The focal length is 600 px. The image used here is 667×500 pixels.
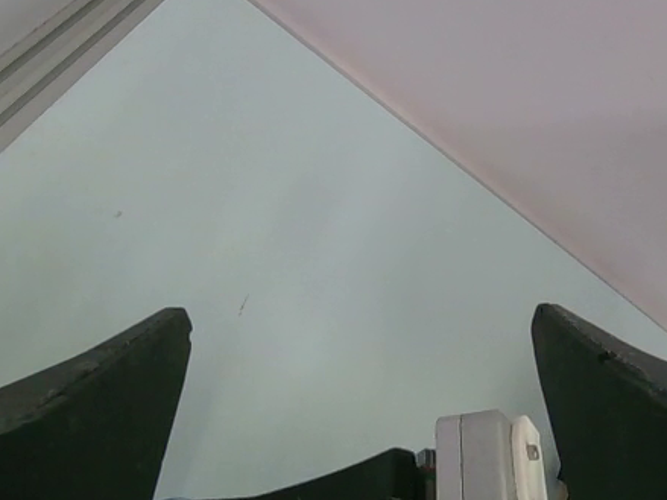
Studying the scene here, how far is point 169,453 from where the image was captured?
470 mm

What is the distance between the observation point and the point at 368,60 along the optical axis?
812mm

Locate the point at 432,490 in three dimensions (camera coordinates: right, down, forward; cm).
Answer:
(3.9, 9.6, 23.4)

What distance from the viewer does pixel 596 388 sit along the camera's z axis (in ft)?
0.352

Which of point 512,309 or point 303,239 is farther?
point 512,309

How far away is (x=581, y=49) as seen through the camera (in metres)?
0.708

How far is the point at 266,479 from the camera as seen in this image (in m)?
0.502

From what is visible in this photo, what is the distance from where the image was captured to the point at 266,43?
2.419ft

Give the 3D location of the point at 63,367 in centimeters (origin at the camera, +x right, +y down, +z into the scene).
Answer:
(-4.8, 2.1, 10.8)

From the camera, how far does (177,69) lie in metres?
0.642

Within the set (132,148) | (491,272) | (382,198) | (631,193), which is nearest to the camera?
(132,148)

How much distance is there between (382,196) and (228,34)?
0.869 feet

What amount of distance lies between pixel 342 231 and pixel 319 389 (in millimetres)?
186

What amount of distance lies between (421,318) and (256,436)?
0.249 metres

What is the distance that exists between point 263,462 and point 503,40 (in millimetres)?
567

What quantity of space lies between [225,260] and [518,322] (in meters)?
0.407

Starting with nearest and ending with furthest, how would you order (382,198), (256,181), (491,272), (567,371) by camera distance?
(567,371)
(256,181)
(382,198)
(491,272)

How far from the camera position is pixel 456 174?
0.836 meters

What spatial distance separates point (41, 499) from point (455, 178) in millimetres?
785

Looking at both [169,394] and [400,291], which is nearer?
[169,394]

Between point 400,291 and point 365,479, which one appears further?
point 400,291

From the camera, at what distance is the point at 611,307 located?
90.8 centimetres

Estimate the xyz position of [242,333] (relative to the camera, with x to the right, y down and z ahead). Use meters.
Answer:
(-0.083, 0.076, 0.549)
